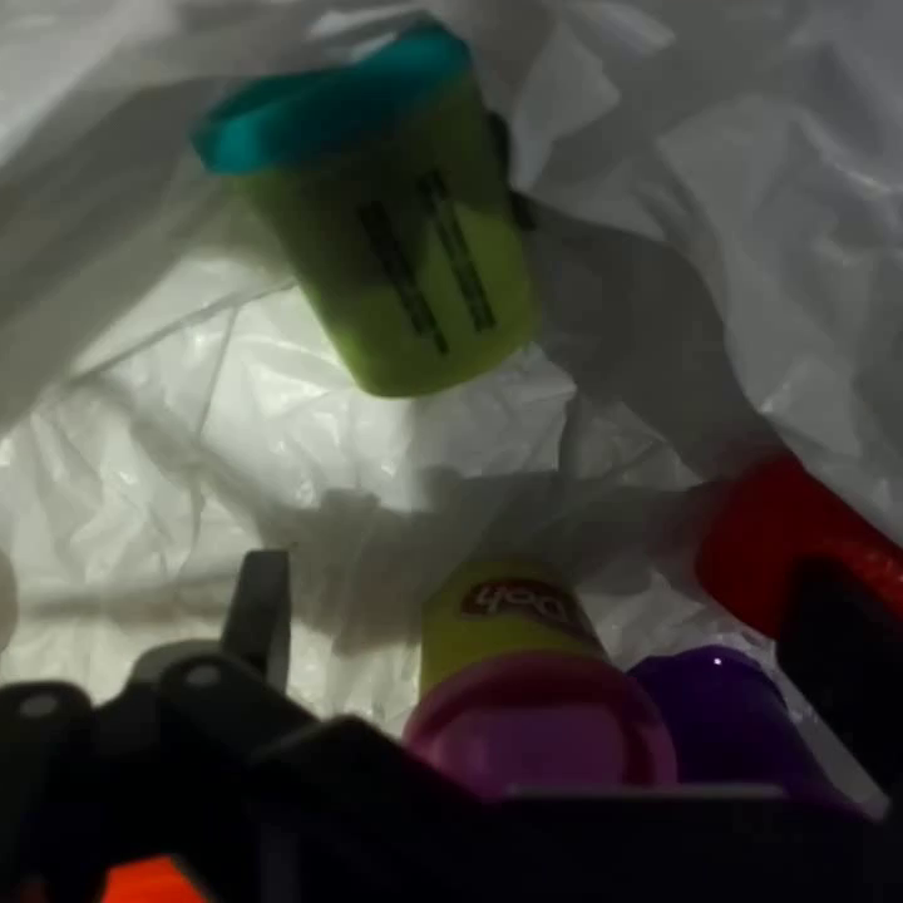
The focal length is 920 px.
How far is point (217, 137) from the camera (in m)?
0.140
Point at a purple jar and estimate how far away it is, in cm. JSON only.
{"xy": [726, 715], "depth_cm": 20.2}
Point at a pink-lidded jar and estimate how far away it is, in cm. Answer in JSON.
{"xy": [537, 729], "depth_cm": 16.9}
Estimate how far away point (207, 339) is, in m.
0.191
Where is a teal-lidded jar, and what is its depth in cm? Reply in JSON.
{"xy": [413, 250], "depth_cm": 14.4}
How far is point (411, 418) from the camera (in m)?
0.198
